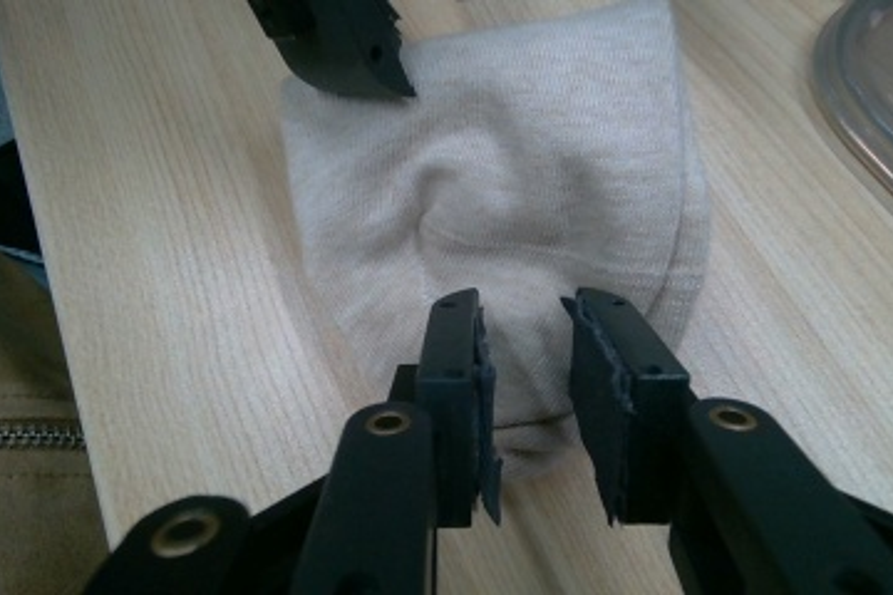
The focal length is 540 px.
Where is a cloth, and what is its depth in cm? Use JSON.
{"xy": [502, 187], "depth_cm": 10.1}
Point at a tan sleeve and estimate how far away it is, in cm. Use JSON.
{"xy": [1, 417], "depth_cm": 14.1}
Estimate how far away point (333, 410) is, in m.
0.119
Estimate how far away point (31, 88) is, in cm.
15.5
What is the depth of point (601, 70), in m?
0.097
